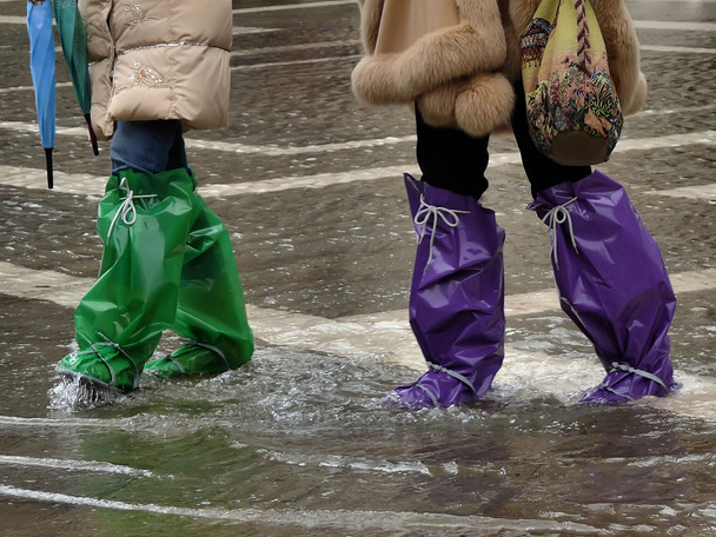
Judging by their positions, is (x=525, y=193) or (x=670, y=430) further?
(x=525, y=193)

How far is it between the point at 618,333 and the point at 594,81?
720 millimetres

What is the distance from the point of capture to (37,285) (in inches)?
413

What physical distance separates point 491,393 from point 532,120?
3.12 feet

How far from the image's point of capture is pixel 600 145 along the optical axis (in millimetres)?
7145

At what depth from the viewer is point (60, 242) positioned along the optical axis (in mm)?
11631

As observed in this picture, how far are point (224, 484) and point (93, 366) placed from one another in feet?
4.48

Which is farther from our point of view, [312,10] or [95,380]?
[312,10]

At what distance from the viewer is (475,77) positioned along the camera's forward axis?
287 inches

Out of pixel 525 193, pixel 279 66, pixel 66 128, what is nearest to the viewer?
pixel 525 193

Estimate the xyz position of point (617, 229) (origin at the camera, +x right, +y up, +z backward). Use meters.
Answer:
(0.63, 0.10, -7.43)

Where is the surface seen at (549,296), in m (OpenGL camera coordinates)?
(0.60, -0.09, -9.56)

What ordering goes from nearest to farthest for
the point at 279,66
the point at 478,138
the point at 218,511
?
1. the point at 218,511
2. the point at 478,138
3. the point at 279,66

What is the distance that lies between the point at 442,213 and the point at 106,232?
1.07 meters

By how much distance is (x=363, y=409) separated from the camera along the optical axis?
771 centimetres

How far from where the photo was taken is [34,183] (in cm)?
1369

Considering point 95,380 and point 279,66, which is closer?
point 95,380

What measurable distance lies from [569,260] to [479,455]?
798mm

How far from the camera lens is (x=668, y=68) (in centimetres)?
1766

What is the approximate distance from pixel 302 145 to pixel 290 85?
11.5ft

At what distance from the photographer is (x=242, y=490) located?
6.61m

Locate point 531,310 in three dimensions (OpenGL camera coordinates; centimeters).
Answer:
(53, -13, -930)

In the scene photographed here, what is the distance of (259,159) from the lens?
14333 mm
